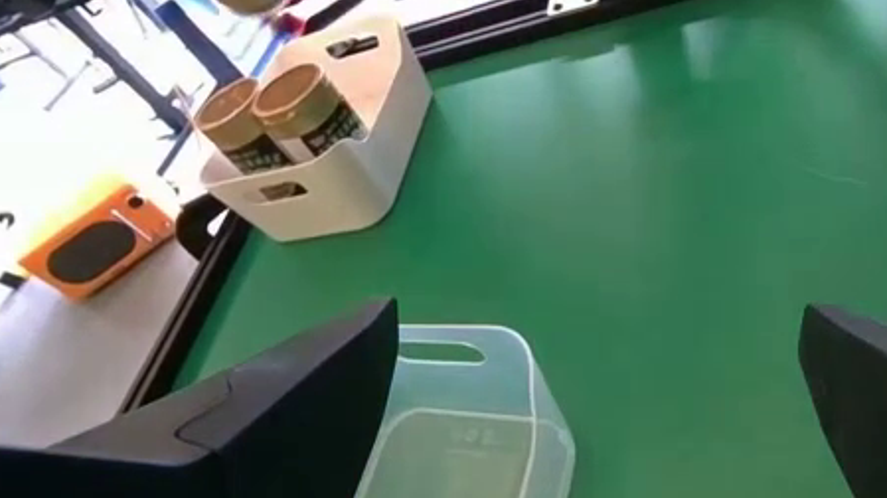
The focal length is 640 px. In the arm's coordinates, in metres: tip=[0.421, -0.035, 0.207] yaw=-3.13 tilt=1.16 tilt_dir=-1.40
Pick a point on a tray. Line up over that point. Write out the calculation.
Tray: at (330, 172)
Going straight down, the gripper lands: below the picture
Error right in the picture ≈ -0.229 m
Error up in the picture ≈ 0.290 m
Picture right, in the arm's axes = (cos(yaw), sin(yaw)) = (cos(-3.13), sin(-3.13)) = (-1.000, -0.012)
Picture up, in the arm's axes = (-sin(yaw), cos(yaw)) = (0.012, -1.000)
Move = error right · picture right + error up · picture up = -0.229 · (-1.000, -0.012) + 0.290 · (0.012, -1.000) = (0.232, -0.287) m
Target = tip + move = (0.421, -0.035) + (0.232, -0.287) = (0.653, -0.322) m
Length of the move = √(0.232² + (-0.287)²) = 0.369 m
Lined up before moving (within 0.02 m)? 0.369 ≥ 0.02, so no
